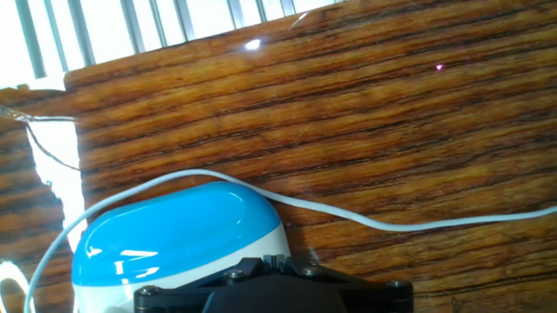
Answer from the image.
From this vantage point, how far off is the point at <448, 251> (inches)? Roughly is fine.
about 12 inches
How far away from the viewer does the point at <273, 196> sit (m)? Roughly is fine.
about 0.30 metres
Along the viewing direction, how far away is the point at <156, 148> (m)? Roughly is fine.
about 0.30 metres
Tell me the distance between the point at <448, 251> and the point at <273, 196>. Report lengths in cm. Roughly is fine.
about 14 centimetres
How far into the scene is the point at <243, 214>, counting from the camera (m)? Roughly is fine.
about 0.27 metres
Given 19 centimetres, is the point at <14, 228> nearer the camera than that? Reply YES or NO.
NO
